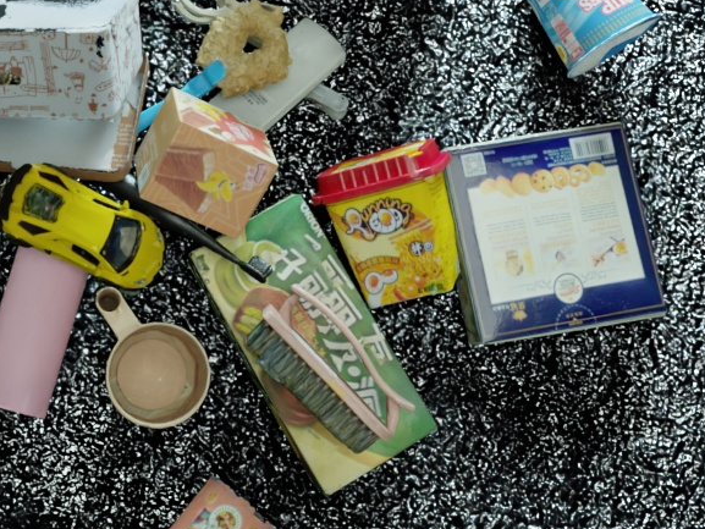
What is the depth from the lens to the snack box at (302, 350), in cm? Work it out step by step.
Edges: (247, 222), (385, 462)
True size across the line of sight ≈ 24.3 cm
Size in pixels = √((385 − 247)² + (462 − 222)²) = 277 px
Focal length ≈ 1120 px
Depth = focal length × true size / size in pixels = 1120 × 24.3 / 277 = 98.3 cm
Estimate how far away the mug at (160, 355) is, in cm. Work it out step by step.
Edges: (120, 291), (120, 414)
True size across the line of sight ≈ 10.4 cm
Size in pixels = 414 − 291 = 123 px
Depth = focal length × true size / size in pixels = 1120 × 10.4 / 123 = 94.7 cm
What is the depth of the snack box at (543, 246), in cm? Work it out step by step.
Edges: (459, 247), (645, 217)
True size across the line of sight ≈ 17.4 cm
Size in pixels = √((645 − 459)² + (247 − 217)²) = 188 px
Depth = focal length × true size / size in pixels = 1120 × 17.4 / 188 = 103.7 cm
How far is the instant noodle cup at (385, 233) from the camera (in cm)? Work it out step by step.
Edges: (377, 151), (414, 299)
True size across the line of sight ≈ 13.4 cm
Size in pixels = √((414 − 377)² + (299 − 151)²) = 153 px
Depth = focal length × true size / size in pixels = 1120 × 13.4 / 153 = 98.1 cm
